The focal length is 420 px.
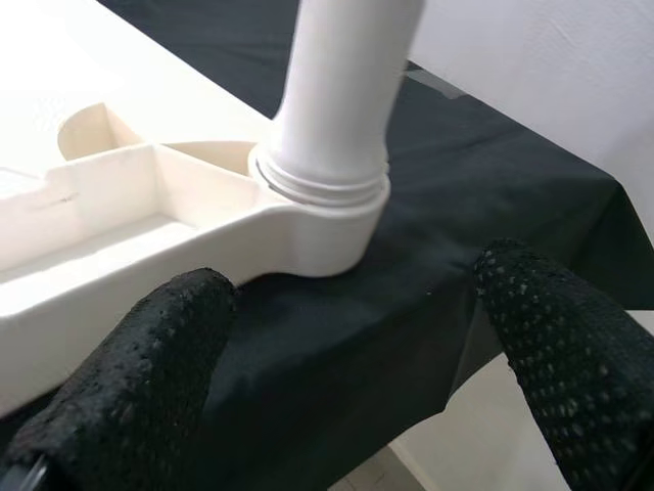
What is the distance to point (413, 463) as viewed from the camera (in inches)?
34.78

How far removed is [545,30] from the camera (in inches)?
15.95

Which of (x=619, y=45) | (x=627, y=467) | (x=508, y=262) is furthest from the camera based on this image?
(x=619, y=45)

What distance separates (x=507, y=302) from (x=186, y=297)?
2.54 inches

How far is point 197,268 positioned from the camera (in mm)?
95

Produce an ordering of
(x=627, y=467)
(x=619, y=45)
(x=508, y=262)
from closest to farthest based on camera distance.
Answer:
(x=627, y=467) < (x=508, y=262) < (x=619, y=45)

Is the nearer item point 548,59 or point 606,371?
point 606,371

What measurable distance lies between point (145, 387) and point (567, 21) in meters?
0.472

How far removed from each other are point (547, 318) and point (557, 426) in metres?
0.018

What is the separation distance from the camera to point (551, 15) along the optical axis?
398 mm

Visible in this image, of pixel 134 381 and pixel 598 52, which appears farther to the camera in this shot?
pixel 598 52

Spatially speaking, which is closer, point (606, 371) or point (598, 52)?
point (606, 371)

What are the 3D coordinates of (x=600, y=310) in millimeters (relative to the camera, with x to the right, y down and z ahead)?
(47, 11, 71)

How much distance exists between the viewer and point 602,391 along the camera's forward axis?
0.061 meters

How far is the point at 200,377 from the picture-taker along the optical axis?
0.082m

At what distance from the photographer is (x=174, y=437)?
0.232 ft

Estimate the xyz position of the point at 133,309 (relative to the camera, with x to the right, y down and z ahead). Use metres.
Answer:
(-0.036, 0.012, 0.075)

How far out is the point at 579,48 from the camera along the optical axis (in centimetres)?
38.6

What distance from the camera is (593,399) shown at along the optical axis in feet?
0.203

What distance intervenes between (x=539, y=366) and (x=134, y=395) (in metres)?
0.067

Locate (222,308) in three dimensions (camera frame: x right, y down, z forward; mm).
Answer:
(-26, 16, 101)
